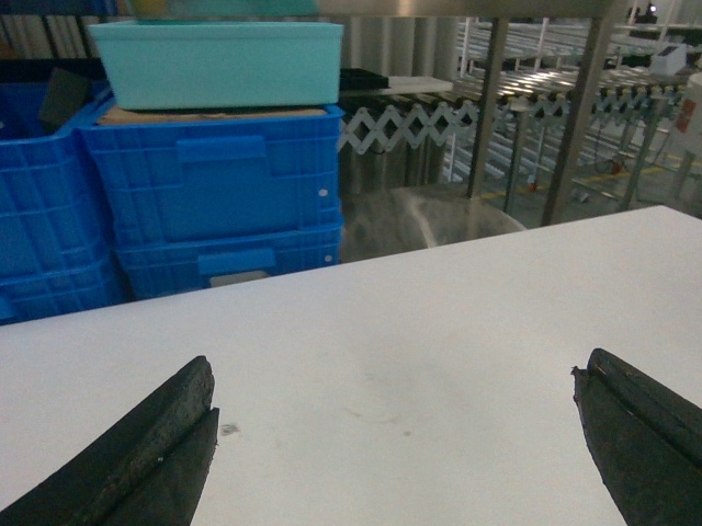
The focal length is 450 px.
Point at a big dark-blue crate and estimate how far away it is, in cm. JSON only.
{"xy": [203, 180], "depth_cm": 56.8}
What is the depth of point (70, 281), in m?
0.537
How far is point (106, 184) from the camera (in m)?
0.538
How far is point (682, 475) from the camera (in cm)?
7.6
